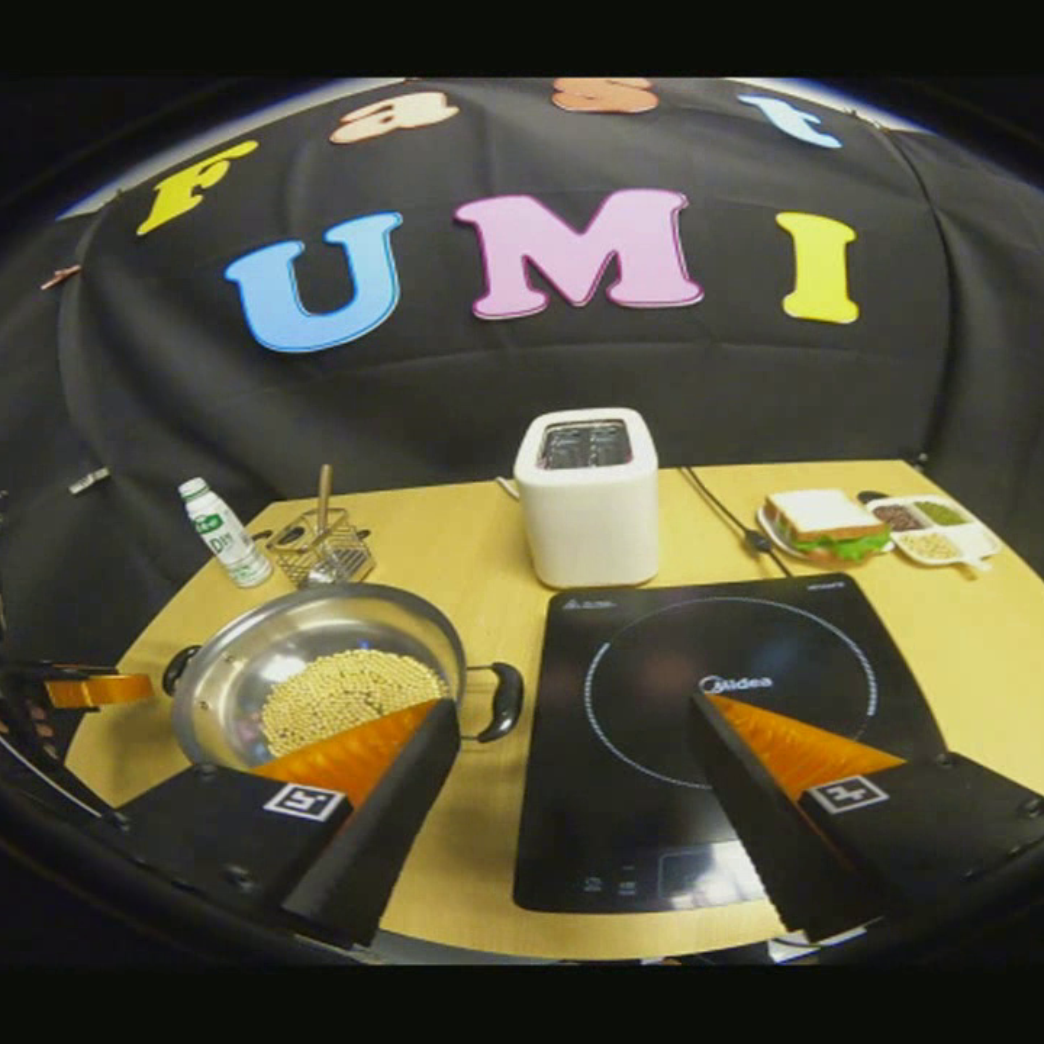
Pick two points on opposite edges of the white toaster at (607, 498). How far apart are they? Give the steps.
Physical size ≈ 11.8 cm
Endpoints: (518, 498), (659, 498)
Size in the image = 659 - 518 = 141 px
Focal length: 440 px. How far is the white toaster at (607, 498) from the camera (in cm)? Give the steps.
Distance from the camera = focal length × physical size / size in the image = 440 × 11.8 / 141 = 36.8 cm
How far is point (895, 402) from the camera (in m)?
0.65
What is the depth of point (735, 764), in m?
0.10
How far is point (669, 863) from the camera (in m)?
0.16
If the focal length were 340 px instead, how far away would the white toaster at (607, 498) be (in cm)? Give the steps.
Distance from the camera = focal length × physical size / size in the image = 340 × 11.8 / 141 = 28.5 cm
